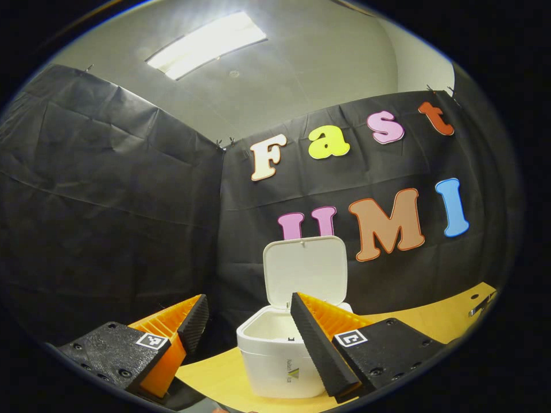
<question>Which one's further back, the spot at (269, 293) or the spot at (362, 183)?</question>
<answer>The spot at (362, 183)</answer>
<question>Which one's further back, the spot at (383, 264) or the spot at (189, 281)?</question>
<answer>The spot at (189, 281)</answer>
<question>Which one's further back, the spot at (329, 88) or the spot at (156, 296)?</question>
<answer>The spot at (329, 88)</answer>
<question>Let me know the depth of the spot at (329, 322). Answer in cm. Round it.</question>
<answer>9 cm</answer>
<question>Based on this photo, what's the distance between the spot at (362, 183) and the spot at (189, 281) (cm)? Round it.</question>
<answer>96 cm</answer>
